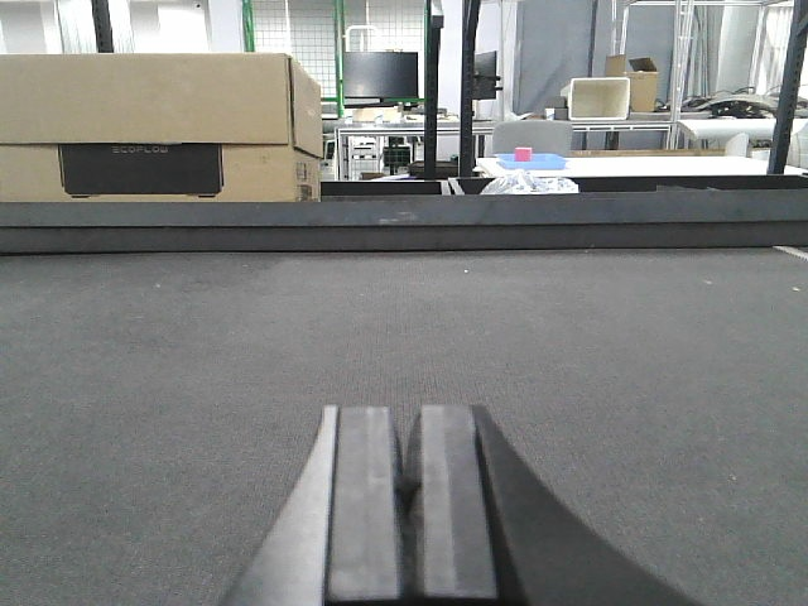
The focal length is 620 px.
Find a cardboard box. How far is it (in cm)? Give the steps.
Pixel: (99, 126)
Opposite edges: (160, 54), (160, 200)
Apparent size = 200 - 54 = 146 px
Physical size ~ 21.2 cm
Depth = focal length * physical size / apparent size = 620 * 21.2 / 146 = 90.0 cm
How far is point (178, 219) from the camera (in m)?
0.949
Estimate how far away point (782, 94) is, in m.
1.666
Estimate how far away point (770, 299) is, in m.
0.721
